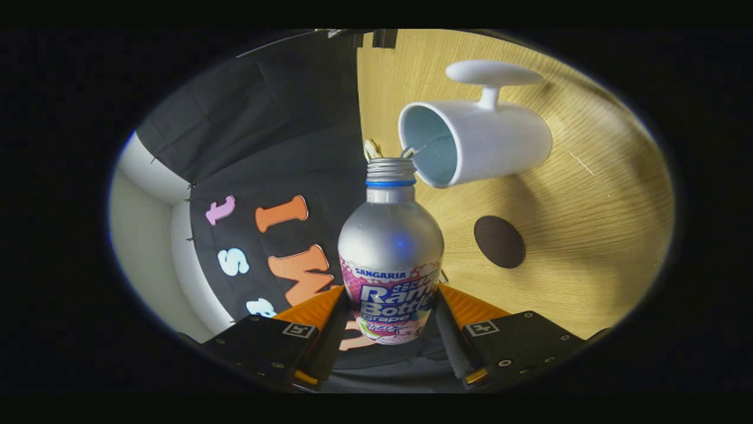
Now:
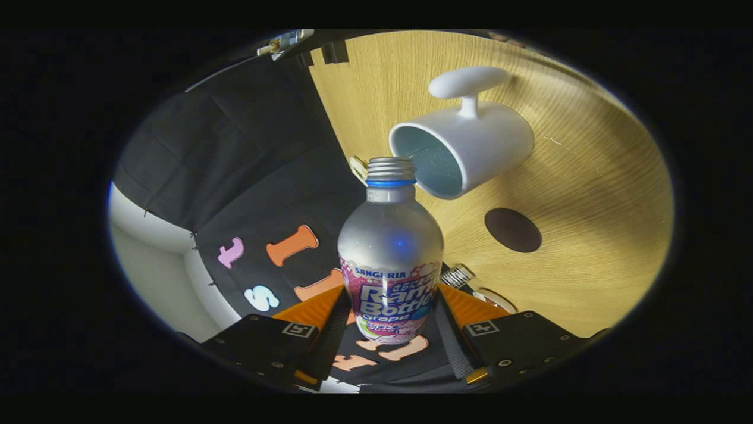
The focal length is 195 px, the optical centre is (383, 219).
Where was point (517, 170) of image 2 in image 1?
[524, 178]
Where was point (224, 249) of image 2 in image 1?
[215, 206]
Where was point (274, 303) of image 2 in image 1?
[244, 269]
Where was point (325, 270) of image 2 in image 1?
[305, 244]
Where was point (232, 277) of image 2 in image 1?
[212, 235]
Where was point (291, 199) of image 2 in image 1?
[295, 168]
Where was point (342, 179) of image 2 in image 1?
[351, 159]
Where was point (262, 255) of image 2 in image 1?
[249, 218]
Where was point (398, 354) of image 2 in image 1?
[351, 345]
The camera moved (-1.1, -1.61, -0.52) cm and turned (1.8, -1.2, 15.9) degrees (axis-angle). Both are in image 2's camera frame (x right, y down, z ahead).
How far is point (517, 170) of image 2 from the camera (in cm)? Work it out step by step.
In image 1: (524, 178)
Lens distortion: too large to triangulate
Depth by eye ≈ 13.3 cm
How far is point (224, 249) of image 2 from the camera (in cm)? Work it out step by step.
In image 1: (215, 206)
Lens distortion: too large to triangulate
Depth by eye ≈ 61.4 cm
